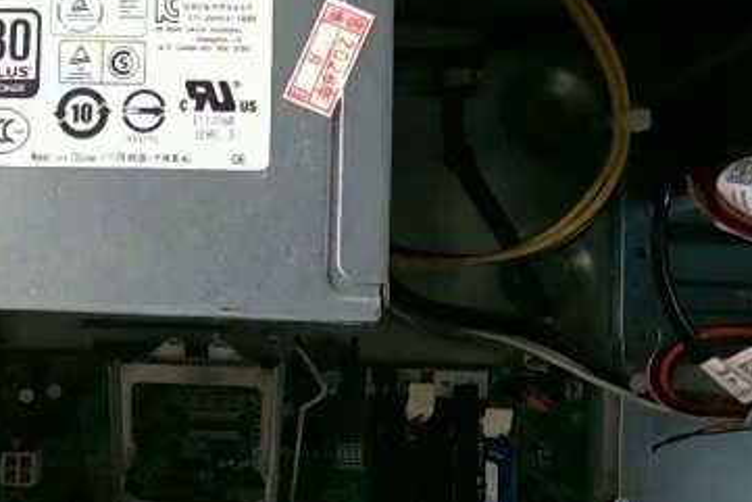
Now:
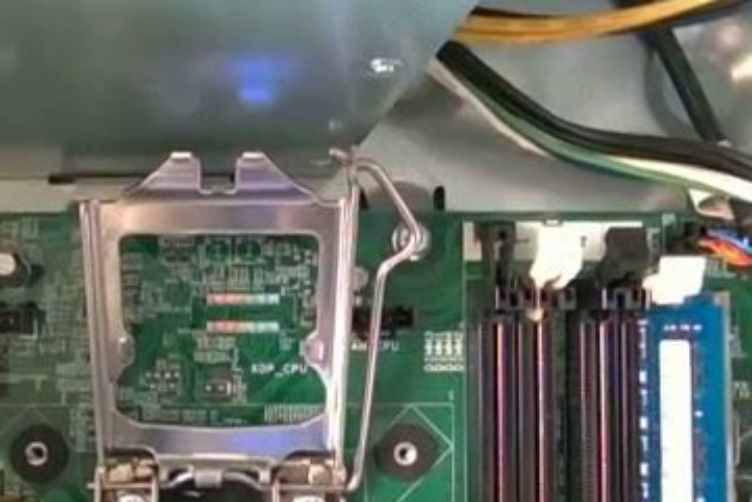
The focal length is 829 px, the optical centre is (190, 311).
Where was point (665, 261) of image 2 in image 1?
[488, 411]
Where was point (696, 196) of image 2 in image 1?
[526, 356]
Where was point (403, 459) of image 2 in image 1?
out of view
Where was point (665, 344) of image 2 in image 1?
[488, 463]
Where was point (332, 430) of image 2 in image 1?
out of view
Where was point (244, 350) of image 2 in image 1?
[213, 452]
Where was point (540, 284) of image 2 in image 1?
[410, 419]
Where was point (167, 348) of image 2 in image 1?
[161, 448]
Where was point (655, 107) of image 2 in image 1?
[506, 287]
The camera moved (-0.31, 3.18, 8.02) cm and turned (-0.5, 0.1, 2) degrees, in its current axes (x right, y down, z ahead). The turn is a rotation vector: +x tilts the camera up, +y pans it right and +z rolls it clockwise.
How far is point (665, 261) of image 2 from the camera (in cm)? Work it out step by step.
Match in image 1: (488, 411)
Lens distortion: small
Without the rotation = (488, 411) rotated by (0.5, -0.1, -2) degrees = (489, 393)
Disparity in x = 489 − 665 = -176 px
Pixels from centre = 489 − 190 = 299 px
Depth = (focal length × move right − pixels from centre × move ahead) / disparity = (829 × (-0.31) − 299 × 8.02) / (-176) = (-256.99 − 2397.98) / (-176) = -2654.97 / (-176) = 15.1 cm
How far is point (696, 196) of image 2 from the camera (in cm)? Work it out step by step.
Match in image 1: (526, 356)
Lens distortion: small
Without the rotation = (526, 356) rotated by (0.5, -0.1, -2) degrees = (525, 337)
Disparity in x = 525 − 696 = -171 px
Pixels from centre = 525 − 190 = 335 px
Depth = (focal length × move right − pixels from centre × move ahead) / disparity = (829 × (-0.31) − 335 × 8.02) / (-171) = (-256.99 − 2686.7) / (-171) = -2943.69 / (-171) = 17.2 cm
